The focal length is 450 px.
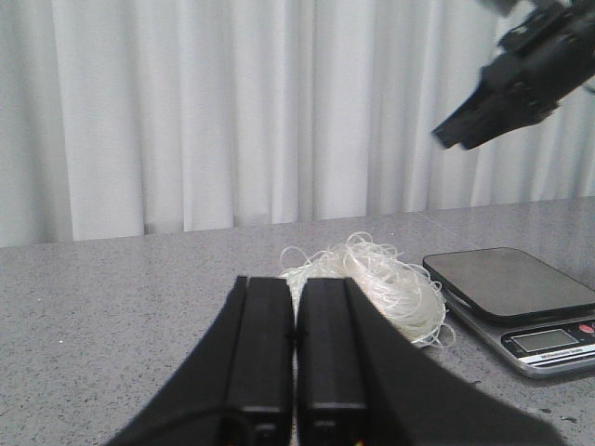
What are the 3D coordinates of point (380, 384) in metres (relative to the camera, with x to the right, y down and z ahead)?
(0.013, 0.028, 0.071)

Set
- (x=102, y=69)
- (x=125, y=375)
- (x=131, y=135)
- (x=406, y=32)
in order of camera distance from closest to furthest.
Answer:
(x=125, y=375), (x=102, y=69), (x=131, y=135), (x=406, y=32)

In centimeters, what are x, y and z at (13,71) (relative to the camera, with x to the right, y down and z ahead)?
(-39.4, -18.2, 63.6)

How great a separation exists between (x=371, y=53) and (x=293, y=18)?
136 mm

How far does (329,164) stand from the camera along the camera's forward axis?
0.791 m

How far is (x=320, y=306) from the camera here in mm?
103

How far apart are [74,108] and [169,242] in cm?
23.1

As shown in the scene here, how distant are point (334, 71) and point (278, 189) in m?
0.214

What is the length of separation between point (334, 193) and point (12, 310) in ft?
1.640

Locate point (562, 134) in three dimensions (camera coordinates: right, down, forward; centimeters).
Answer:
(51.5, -13.3, 89.5)

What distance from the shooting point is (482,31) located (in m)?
0.788

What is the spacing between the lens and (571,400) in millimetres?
362

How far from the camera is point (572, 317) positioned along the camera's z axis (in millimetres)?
439

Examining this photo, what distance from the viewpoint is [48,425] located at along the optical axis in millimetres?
341

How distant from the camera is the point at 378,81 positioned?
783 mm

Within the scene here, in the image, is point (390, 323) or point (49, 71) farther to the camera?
point (49, 71)

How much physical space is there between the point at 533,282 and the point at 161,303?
1.325 ft

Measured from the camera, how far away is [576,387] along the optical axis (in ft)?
1.239

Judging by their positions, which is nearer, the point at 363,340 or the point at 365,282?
the point at 363,340

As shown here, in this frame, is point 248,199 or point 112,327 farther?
point 248,199

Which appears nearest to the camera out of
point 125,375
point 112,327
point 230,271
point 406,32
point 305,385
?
point 305,385

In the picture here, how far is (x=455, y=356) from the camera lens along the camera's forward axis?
0.415 meters

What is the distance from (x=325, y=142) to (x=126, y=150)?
1.052 ft
